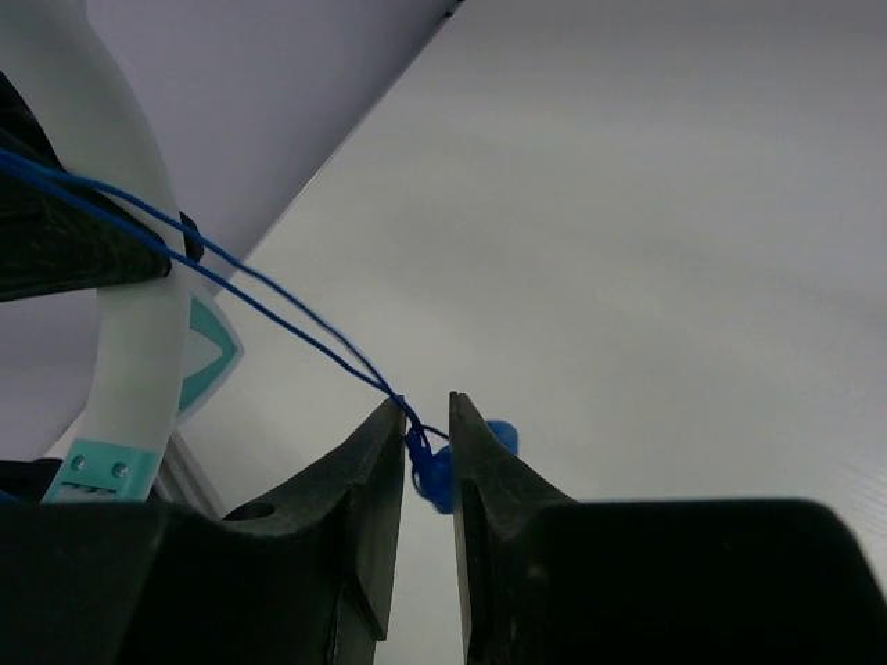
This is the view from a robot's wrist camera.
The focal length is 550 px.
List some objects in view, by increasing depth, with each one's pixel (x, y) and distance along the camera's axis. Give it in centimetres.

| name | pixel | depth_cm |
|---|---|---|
| white teal plastic object | [50, 53] | 13.7 |
| white teal plastic object | [214, 347] | 21.3 |

